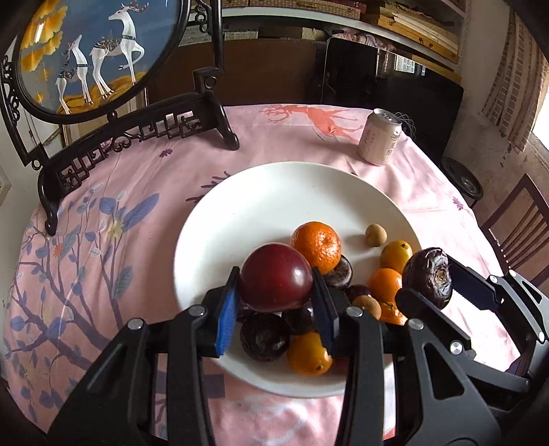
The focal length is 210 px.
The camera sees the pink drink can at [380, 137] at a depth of 295 millimeters.
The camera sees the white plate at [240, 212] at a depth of 237 millimeters.
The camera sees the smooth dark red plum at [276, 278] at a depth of 97 millimeters.
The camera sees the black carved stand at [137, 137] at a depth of 290 millimeters.
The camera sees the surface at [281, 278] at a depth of 97 millimeters.
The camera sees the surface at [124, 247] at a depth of 205 millimeters.
